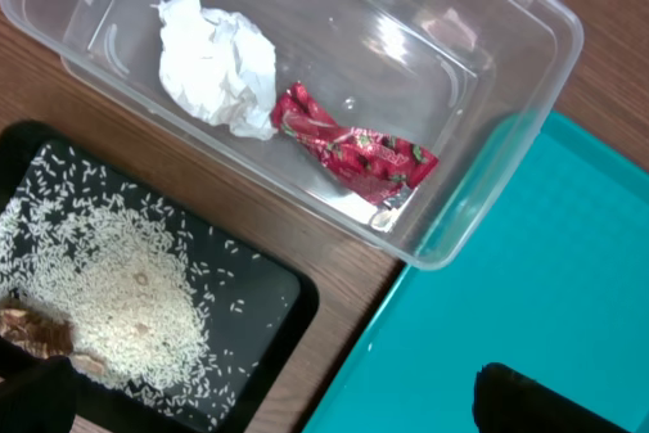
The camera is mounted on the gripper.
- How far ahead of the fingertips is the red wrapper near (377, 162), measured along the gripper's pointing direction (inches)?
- 9.0 in.
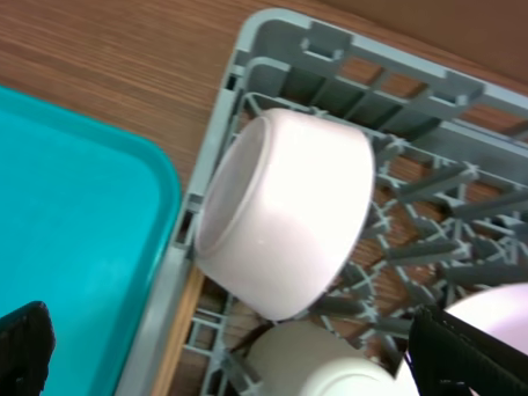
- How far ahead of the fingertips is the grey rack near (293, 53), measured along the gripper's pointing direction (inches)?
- 8.1 in.
